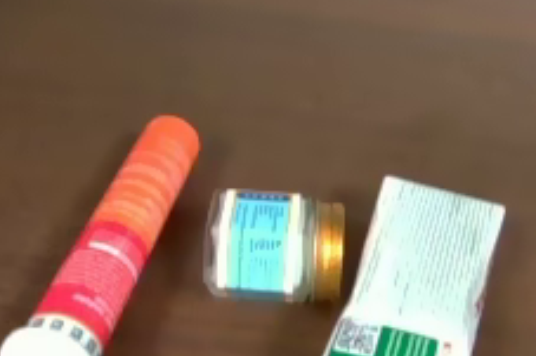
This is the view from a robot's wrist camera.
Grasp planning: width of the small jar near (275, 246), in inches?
2.0 inches
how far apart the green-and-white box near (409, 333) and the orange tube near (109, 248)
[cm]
11.3 centimetres or so.
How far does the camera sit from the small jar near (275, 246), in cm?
28.3 centimetres or so.
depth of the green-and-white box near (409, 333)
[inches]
Depth: 10.2 inches.
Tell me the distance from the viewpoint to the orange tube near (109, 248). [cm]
The camera is 28.6 centimetres from the orange tube near (109, 248).
